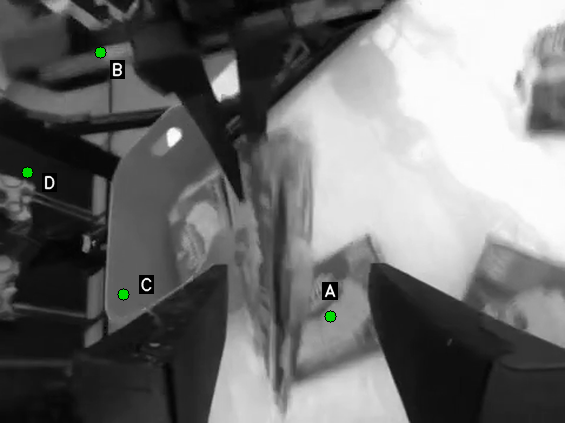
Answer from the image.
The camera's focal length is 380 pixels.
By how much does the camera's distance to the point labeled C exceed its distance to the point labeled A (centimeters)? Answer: 8.2 cm
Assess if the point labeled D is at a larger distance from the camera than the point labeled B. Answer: yes
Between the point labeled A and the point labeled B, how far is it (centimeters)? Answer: 30.2 cm
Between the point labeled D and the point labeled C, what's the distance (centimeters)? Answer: 249.8 cm
